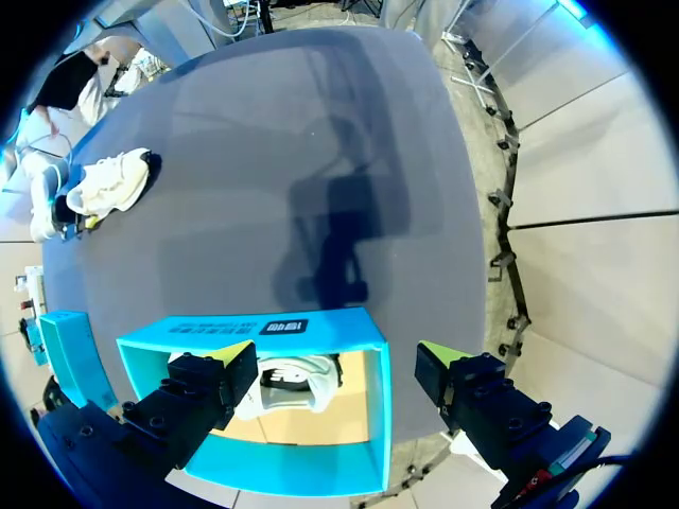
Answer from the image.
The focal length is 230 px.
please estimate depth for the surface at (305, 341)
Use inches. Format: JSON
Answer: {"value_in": 8.5}
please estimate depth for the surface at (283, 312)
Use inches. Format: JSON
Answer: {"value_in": 13.2}
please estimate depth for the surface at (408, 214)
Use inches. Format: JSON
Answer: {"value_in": 13.4}
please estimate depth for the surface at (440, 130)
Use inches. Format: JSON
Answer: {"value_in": 13.3}
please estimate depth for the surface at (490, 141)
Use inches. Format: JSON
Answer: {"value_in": 45.3}
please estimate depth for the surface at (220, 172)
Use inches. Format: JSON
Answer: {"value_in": 12.8}
